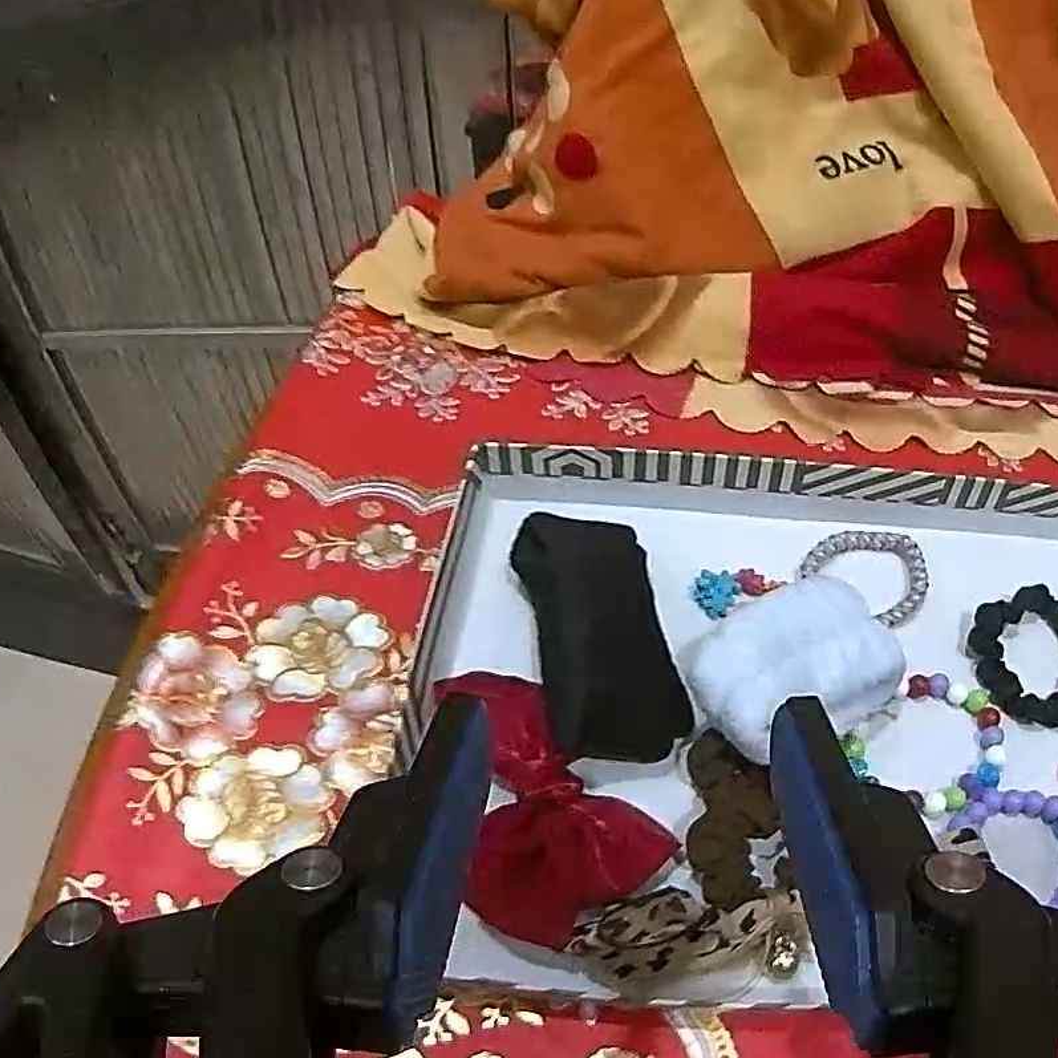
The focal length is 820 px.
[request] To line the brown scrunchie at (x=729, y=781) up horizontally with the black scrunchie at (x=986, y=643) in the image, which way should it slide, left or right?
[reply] right
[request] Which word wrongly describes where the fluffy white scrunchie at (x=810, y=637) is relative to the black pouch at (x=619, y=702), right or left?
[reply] left
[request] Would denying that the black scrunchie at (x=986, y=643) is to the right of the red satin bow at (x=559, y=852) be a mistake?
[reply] yes
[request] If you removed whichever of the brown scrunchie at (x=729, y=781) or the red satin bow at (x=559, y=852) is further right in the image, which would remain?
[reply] the red satin bow
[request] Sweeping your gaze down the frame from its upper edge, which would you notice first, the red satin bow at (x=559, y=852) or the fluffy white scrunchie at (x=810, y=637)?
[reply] the fluffy white scrunchie
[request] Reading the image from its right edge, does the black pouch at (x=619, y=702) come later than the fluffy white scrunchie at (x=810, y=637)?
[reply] yes
